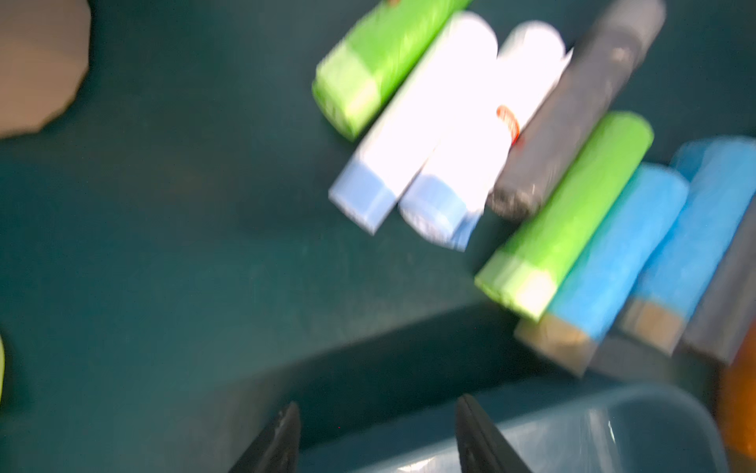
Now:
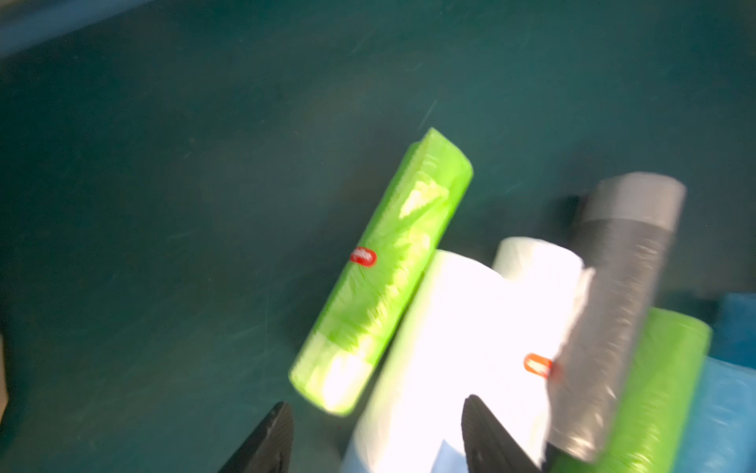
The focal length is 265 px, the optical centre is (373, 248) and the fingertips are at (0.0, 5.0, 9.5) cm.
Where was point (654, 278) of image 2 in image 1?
[620, 77]
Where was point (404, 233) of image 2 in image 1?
out of view
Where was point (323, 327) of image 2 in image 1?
[351, 39]
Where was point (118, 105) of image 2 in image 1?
out of view
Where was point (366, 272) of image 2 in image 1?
[392, 10]
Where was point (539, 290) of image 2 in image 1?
[524, 65]
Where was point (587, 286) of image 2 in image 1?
[562, 71]
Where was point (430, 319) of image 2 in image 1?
[434, 64]
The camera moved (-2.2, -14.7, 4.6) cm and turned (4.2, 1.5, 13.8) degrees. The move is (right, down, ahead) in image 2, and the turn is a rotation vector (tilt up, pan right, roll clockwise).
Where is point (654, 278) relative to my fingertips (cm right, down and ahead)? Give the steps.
Match in image 1: (620, 77)
Lens distortion: small
Corrected for the turn = (620, 77) rotated by (-4.2, -1.5, -13.8) degrees = (554, 58)
Disparity in y = 58 − 278 = -220 px
Pixels from centre = 58 − 248 = -190 px
Depth = (focal length × move down − pixels from centre × move ahead) / disparity = (265 × (-14.7) − (-190) × 4.6) / (-220) = (-3895.5 − (-874)) / (-220) = -3021.5 / (-220) = 13.7 cm
Right of the camera ≈ 14.6 cm
Down from the camera ≈ 1.4 cm
From the fingertips = (right, down, depth) − fingertips = (14.6, 1.4, 13.7) − (0.0, 5.0, 9.5) = (14.6, -3.6, 4.2) cm
Between the fingers? no
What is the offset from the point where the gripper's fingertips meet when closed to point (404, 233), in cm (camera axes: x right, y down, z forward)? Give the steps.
Match in image 1: out of view, so can't triangulate
Depth by eye ≈ 13.9 cm
Right of the camera = (x − centre x) × depth / focal length = (404 − 373) × 13.9 / 265 = 1.6 cm
Down from the camera = (y − centre y) × depth / focal length = (233 − 248) × 13.9 / 265 = -0.8 cm
From the fingertips = (right, down, depth) − fingertips = (1.6, -0.8, 13.9) − (0.0, 5.0, 9.5) = (1.6, -5.8, 4.4) cm
Between the fingers? no
